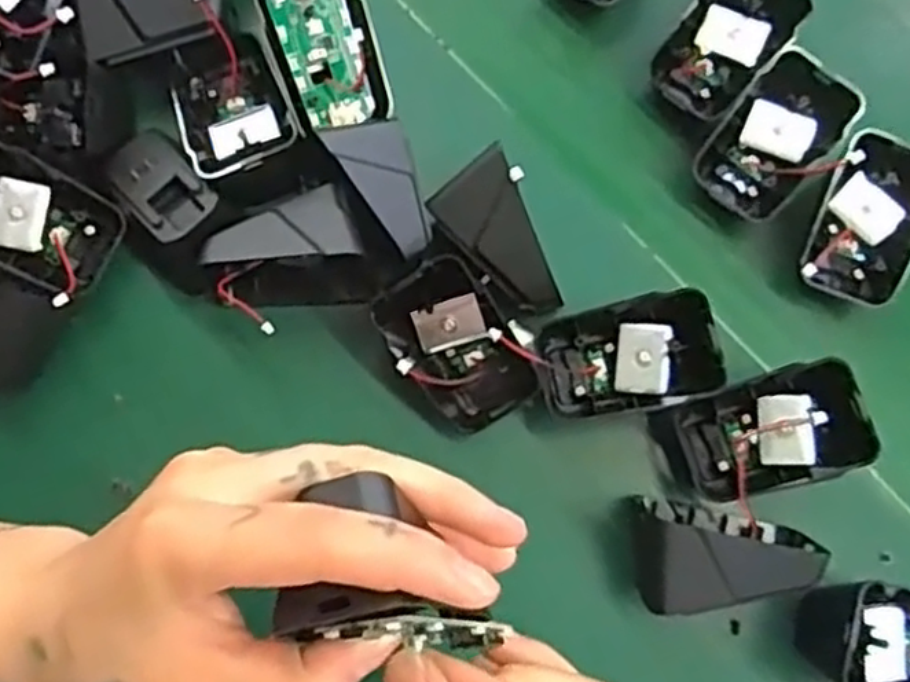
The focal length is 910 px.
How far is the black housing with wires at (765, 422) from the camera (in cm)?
36.9
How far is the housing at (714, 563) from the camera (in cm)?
35.4
